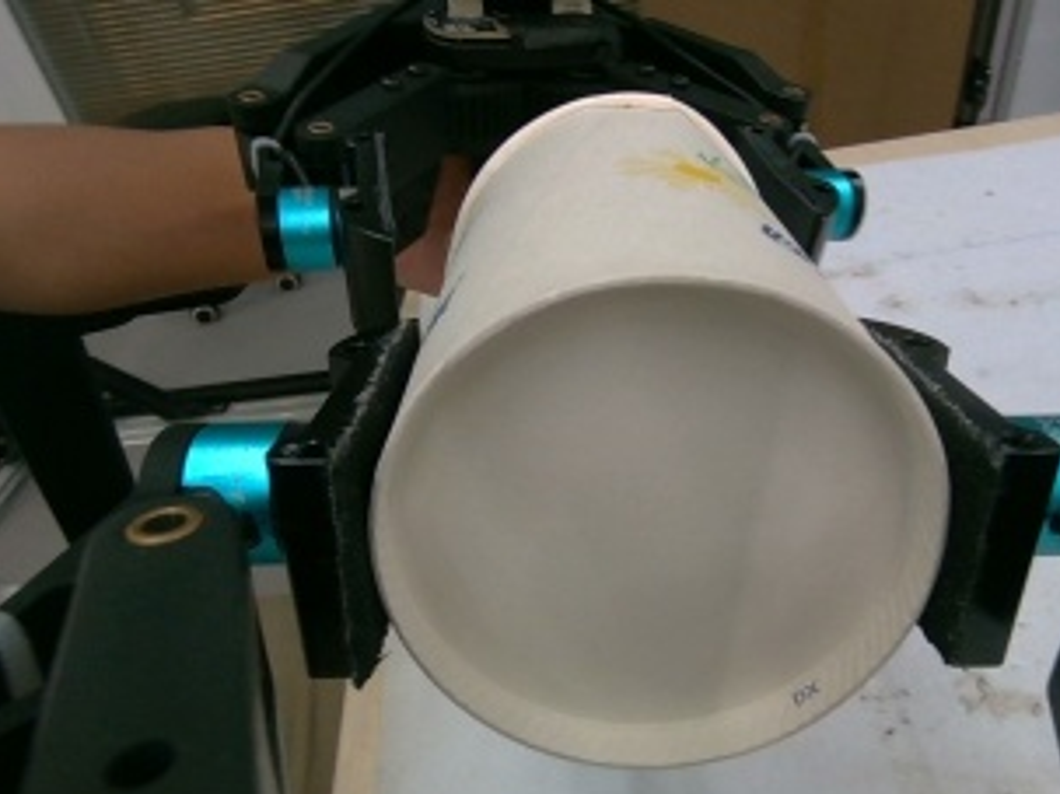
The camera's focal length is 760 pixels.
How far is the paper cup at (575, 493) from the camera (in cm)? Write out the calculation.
Physical size ≈ 5.5 cm
Endpoints: (397, 628), (836, 298)
Size in pixels = √((836 - 397)² + (628 - 298)²) = 549 px
Depth = focal length × physical size / size in pixels = 760 × 5.5 / 549 = 7.6 cm
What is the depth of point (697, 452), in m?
0.075
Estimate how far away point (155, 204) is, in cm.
30.0
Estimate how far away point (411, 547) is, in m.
0.078
